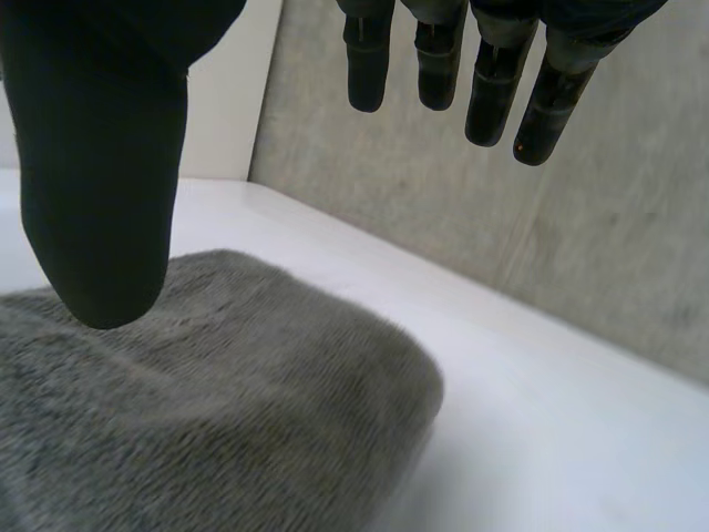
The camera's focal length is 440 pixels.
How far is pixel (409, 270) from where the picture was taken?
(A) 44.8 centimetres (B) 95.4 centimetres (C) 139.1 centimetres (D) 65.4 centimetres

D

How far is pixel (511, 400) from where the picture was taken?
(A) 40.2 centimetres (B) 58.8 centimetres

A

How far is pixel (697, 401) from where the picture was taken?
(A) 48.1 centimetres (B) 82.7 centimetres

A

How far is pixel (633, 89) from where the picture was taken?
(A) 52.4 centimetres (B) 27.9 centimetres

A

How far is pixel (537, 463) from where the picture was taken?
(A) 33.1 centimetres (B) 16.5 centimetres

A

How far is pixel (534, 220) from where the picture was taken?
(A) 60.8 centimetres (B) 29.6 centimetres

A

